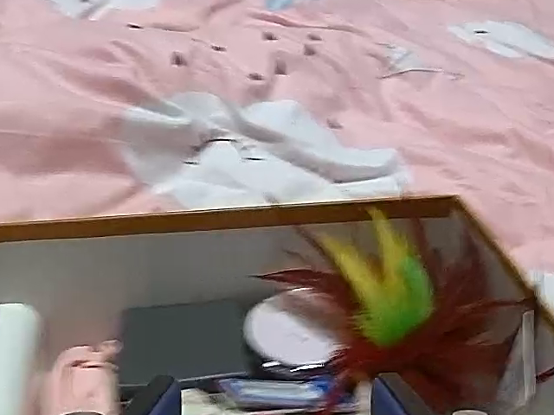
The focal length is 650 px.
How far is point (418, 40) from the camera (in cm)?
75.0
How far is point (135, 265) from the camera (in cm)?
35.3
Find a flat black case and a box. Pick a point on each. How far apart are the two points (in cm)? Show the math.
Flat black case: pixel (183, 342), depth ≈ 34.3 cm
Box: pixel (140, 226), depth ≈ 34.2 cm
Offset across the image ≈ 6.7 cm
Depth offset = 34.3 - 34.2 = 0.1 cm
Straight-line distance = sqrt(offset across the image^2 + depth offset^2) = sqrt(6.7^2 + 0.1^2) = 6.7 cm
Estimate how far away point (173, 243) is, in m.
0.351
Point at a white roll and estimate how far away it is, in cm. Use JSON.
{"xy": [2, 377], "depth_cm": 30.9}
